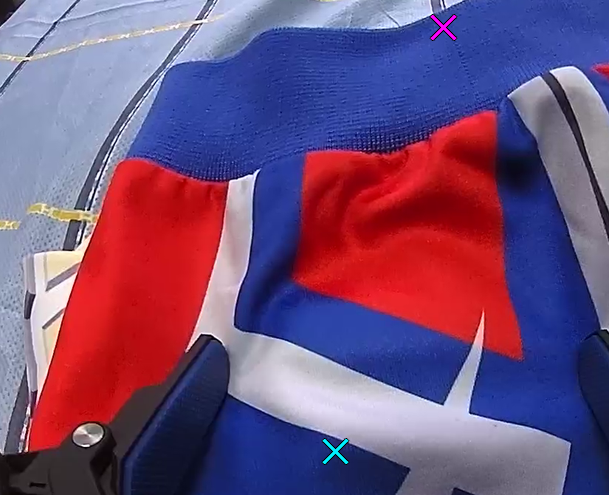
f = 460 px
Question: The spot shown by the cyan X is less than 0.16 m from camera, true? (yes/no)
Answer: yes

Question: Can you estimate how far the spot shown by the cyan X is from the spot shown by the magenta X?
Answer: 0.141 m

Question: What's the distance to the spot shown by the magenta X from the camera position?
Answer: 0.144 m

